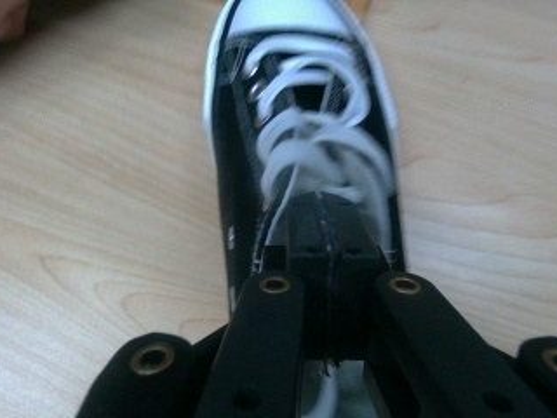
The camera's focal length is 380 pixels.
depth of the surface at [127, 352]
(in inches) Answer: 2.3
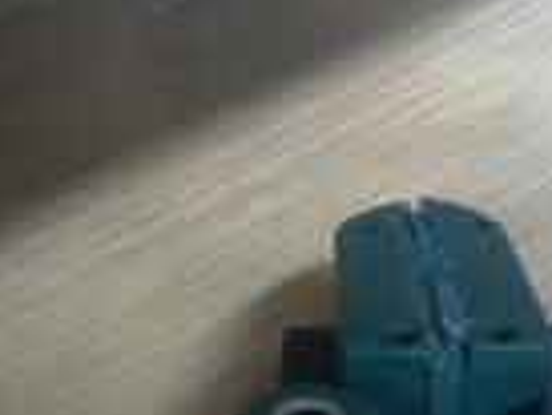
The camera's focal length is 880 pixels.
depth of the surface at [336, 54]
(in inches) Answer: 5.7
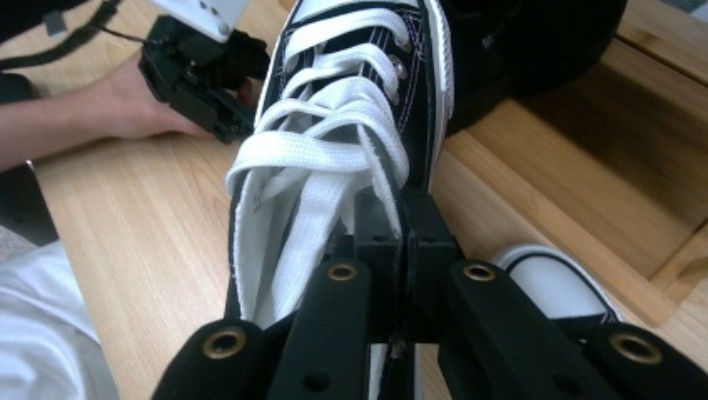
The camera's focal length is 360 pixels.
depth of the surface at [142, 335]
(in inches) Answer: 10.6
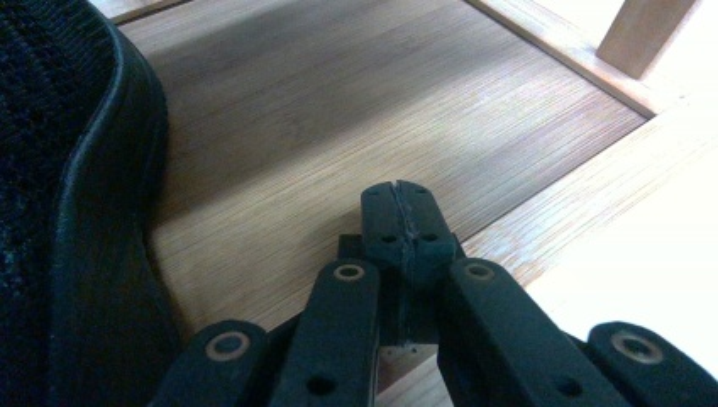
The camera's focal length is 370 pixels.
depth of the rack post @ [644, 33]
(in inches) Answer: 5.1
